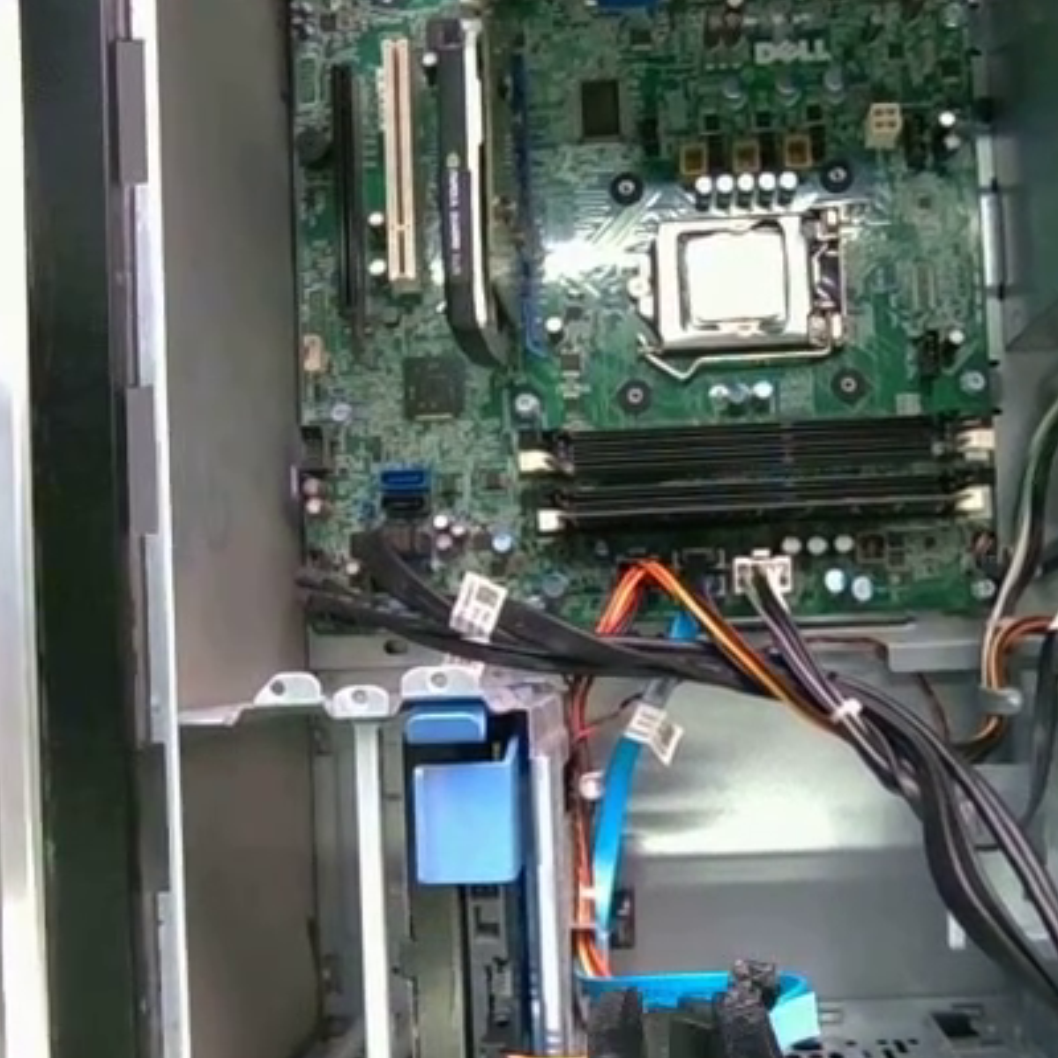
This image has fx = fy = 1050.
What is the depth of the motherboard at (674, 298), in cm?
37.6
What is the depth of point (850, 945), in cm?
38.1
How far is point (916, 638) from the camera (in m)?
0.375
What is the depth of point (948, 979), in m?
0.379
